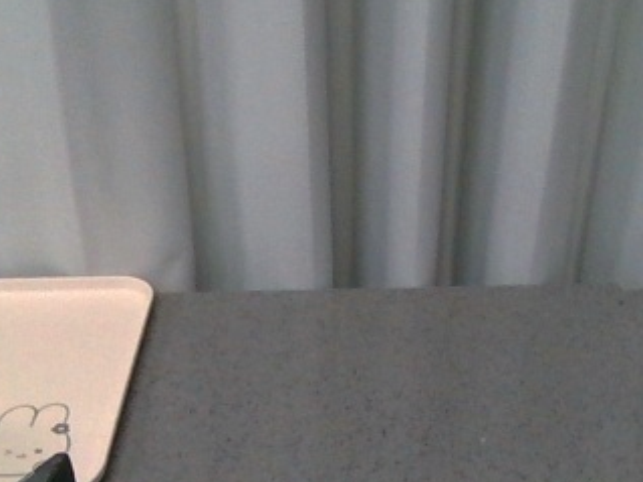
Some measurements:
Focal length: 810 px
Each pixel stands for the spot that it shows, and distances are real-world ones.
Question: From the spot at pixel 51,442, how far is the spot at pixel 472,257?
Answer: 40 cm

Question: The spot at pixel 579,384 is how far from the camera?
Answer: 58 cm

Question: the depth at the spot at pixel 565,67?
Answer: 64 cm

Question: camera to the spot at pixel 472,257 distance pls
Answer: 73 cm

